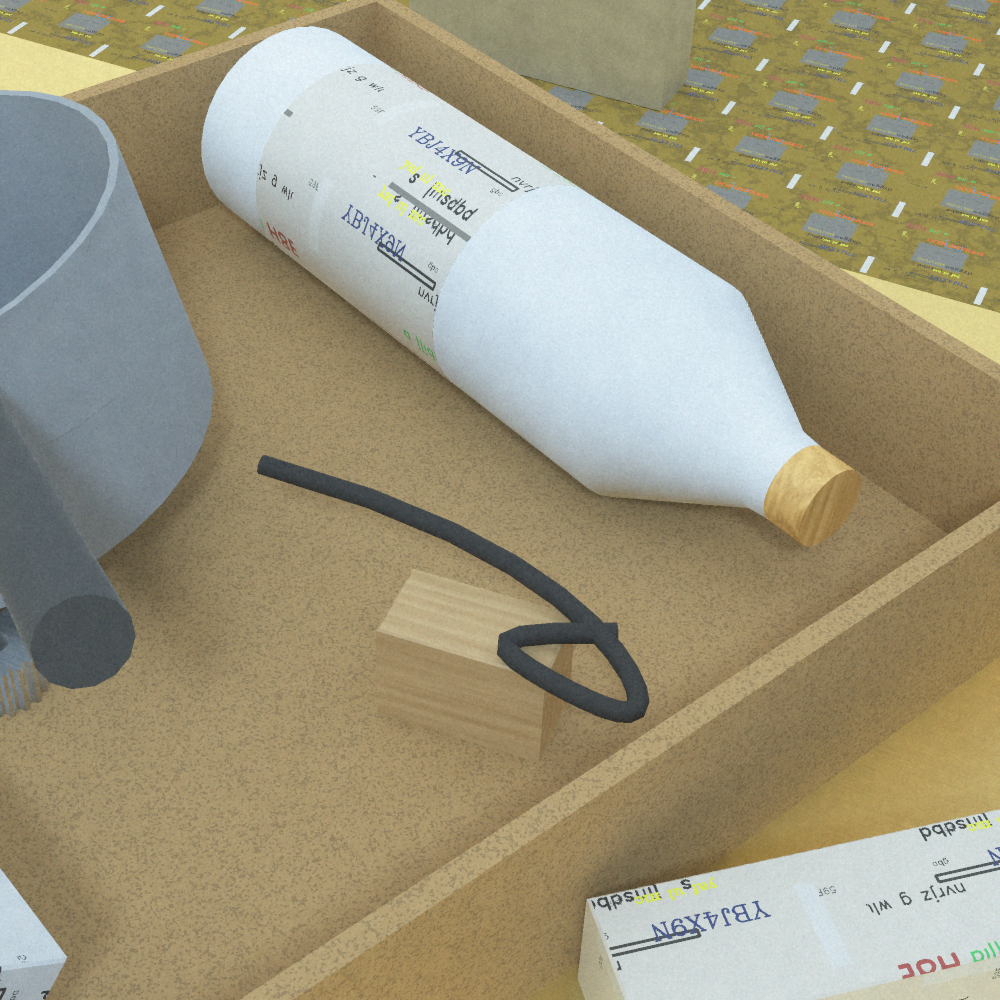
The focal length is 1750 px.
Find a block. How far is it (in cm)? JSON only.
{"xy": [464, 666], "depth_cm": 53.5}
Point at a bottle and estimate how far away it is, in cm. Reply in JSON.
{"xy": [516, 285], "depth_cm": 61.5}
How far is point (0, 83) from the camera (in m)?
0.87
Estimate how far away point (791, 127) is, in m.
2.71
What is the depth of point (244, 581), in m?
0.61
